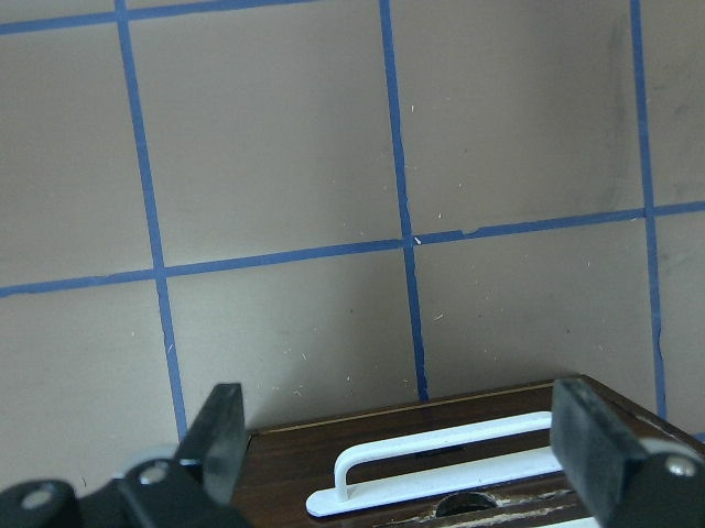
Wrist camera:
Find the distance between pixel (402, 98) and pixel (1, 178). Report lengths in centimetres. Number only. 38.1
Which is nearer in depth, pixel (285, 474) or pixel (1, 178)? pixel (285, 474)
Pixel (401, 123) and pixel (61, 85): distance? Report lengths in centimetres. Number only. 31.7
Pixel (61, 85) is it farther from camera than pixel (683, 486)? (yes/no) yes
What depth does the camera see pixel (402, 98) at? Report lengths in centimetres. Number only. 48.8
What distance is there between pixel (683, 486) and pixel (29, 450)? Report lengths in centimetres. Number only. 57.0
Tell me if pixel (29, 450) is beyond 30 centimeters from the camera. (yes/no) yes
